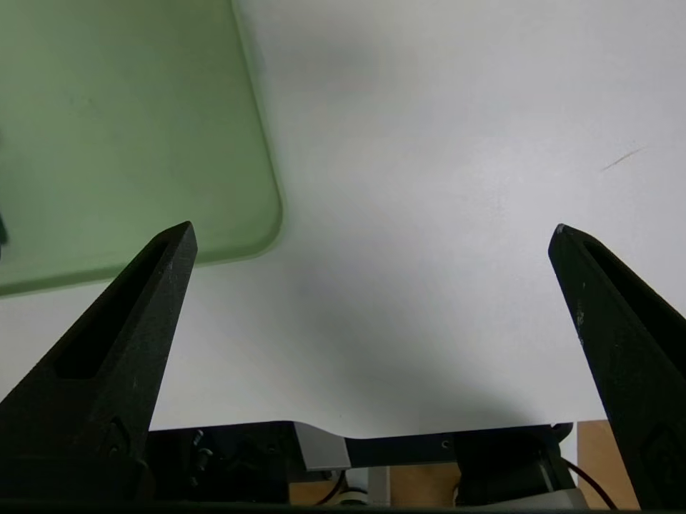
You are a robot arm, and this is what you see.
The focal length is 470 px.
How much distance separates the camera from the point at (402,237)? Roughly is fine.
~30 centimeters
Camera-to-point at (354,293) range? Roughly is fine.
~32 centimeters
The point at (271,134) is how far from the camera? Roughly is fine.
~29 centimeters
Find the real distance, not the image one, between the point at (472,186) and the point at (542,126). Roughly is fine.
~5 centimeters
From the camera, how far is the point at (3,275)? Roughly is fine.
~34 centimeters
